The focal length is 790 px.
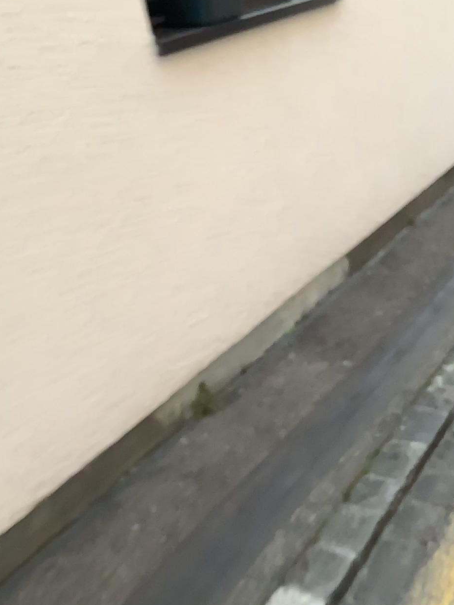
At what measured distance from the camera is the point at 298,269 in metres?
3.07

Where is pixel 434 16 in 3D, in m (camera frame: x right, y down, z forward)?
(1.06, -1.46, 4.07)

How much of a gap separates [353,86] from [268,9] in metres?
0.70

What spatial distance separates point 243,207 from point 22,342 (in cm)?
104

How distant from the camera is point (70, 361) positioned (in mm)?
2061

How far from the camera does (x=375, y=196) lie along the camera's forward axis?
363 centimetres

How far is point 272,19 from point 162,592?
6.31 ft

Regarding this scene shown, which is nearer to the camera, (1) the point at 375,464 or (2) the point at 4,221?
(2) the point at 4,221

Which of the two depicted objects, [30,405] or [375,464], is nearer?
[30,405]

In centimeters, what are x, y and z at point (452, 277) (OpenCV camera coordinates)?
(96, -11, 331)

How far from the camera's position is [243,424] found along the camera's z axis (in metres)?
2.44

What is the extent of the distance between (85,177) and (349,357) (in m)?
1.16

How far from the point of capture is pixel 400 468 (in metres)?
2.14

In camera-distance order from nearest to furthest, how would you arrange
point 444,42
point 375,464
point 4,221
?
point 4,221, point 375,464, point 444,42

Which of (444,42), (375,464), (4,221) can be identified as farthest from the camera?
(444,42)

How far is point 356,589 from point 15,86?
139 cm

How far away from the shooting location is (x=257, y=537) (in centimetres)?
195

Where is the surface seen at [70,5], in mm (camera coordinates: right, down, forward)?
(-375, -715, 1974)

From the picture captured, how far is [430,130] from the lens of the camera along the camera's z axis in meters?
4.16

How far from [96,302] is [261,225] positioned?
0.88m

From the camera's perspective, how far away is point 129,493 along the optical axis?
2.18 metres

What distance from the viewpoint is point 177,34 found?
7.79 feet
